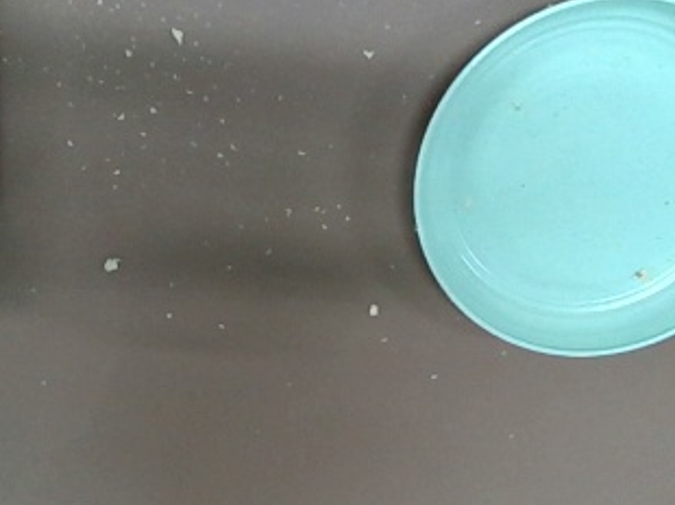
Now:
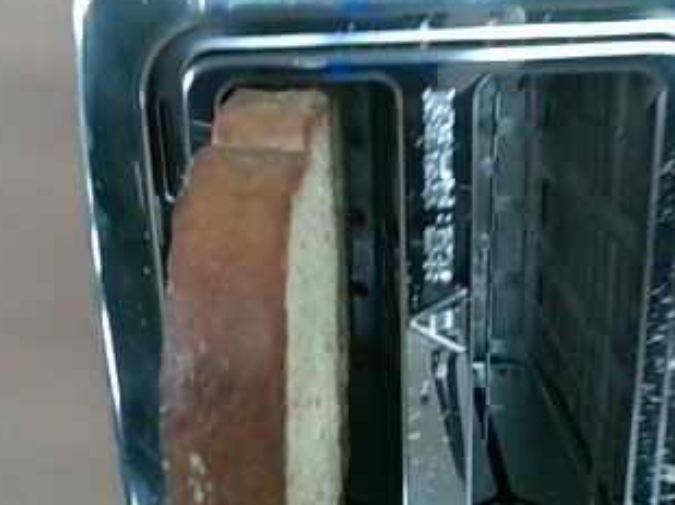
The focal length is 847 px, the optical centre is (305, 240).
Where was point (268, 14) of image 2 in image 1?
out of view
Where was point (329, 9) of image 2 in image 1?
out of view
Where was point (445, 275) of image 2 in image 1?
out of view
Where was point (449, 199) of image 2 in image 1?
out of view
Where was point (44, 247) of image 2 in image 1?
out of view
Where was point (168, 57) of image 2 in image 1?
out of view
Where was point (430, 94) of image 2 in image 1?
out of view
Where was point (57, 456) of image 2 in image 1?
out of view
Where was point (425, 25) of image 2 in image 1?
out of view
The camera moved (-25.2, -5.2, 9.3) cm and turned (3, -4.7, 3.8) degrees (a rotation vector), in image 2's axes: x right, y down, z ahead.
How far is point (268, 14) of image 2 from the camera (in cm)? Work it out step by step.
Match in image 1: out of view, so can't triangulate
Depth ≈ 16.3 cm
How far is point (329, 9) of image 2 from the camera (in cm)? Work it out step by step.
Match in image 1: out of view, so can't triangulate
Depth ≈ 16.2 cm
